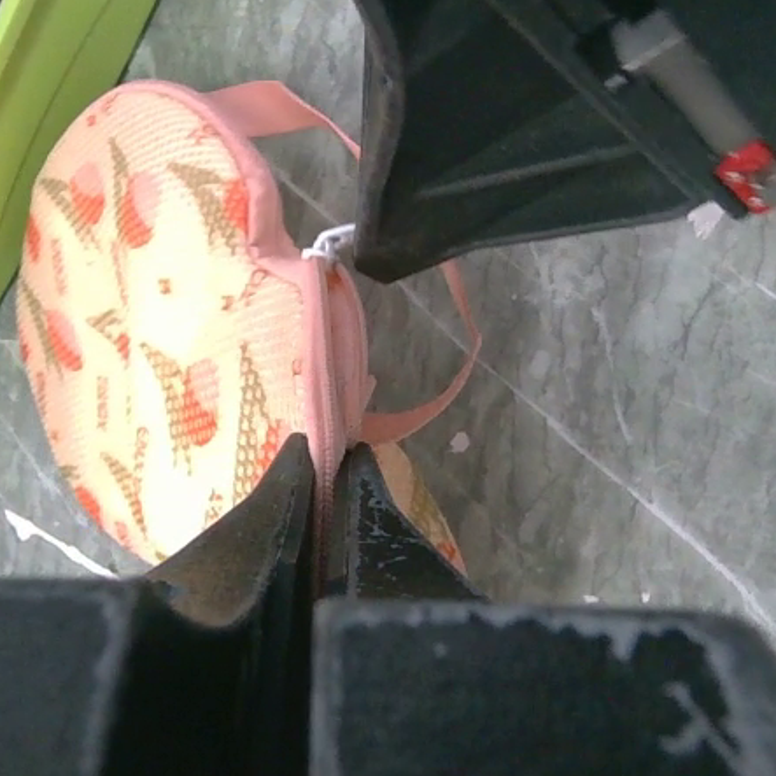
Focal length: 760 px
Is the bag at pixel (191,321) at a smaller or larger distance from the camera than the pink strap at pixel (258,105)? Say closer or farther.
closer

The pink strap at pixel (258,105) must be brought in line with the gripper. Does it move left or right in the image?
right

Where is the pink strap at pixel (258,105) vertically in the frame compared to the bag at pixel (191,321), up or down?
up

